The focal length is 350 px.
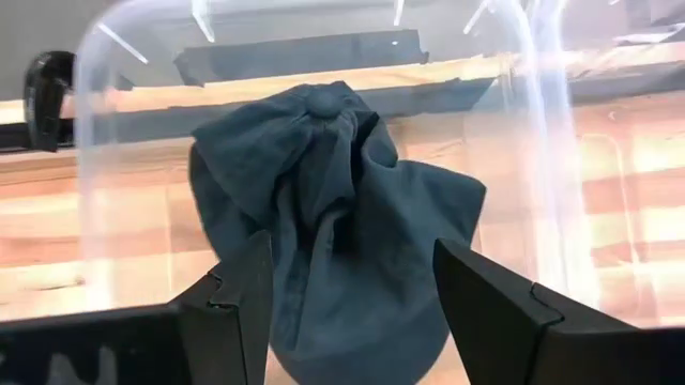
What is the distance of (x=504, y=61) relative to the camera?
0.940 feet

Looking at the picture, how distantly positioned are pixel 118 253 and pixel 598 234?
1.316 ft

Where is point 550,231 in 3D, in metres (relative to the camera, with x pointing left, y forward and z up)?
(-0.171, 0.286, -0.030)

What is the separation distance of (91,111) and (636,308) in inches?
15.51

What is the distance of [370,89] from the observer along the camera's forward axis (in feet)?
0.93

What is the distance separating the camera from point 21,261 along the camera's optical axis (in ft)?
0.94

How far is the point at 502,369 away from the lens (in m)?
0.07

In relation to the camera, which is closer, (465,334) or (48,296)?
(465,334)

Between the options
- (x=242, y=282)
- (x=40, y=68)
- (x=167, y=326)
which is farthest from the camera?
(x=40, y=68)

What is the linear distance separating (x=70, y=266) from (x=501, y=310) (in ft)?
1.12

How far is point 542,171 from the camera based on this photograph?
290 mm

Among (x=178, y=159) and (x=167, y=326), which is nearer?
(x=167, y=326)

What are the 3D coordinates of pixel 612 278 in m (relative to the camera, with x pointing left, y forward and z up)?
(-0.222, 0.284, -0.069)

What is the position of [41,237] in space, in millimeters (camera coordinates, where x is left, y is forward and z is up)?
(255, 288, -35)

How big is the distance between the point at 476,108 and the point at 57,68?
13.29 inches

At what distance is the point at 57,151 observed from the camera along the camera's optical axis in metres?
0.27

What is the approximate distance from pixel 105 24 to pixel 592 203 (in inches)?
13.74

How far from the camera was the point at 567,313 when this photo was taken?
6.3cm

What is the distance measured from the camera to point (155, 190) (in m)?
0.29

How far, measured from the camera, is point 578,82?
29.2 centimetres

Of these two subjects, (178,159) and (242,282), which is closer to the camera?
(242,282)

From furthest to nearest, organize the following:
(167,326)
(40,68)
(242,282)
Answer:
(40,68)
(242,282)
(167,326)

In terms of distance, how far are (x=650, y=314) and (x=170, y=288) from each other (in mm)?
395
